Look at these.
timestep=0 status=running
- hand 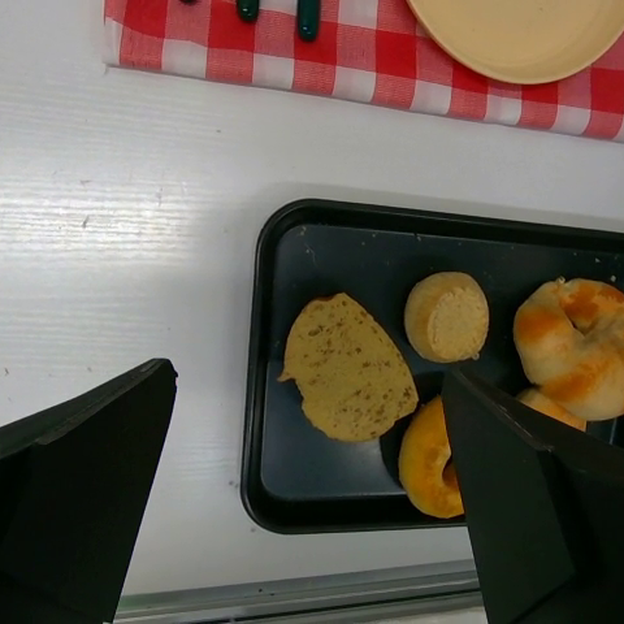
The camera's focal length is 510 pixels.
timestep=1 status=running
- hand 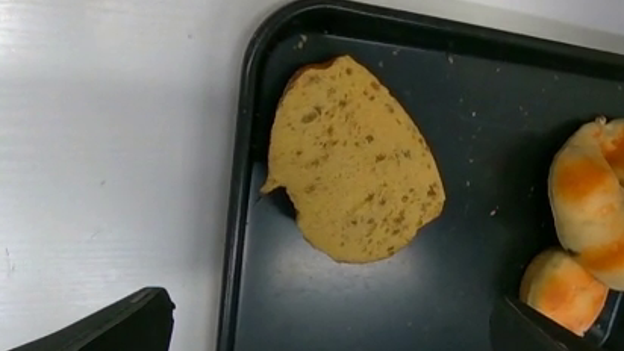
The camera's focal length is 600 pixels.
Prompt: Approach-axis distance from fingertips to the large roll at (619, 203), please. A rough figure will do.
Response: 16 centimetres

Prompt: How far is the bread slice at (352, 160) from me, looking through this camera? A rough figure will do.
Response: 30 centimetres

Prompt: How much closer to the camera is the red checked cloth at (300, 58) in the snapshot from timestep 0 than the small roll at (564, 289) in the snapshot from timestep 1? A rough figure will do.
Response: 6 centimetres

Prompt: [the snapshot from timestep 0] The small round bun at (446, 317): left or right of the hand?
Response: right

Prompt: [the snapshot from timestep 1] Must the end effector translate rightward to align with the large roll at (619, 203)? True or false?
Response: true

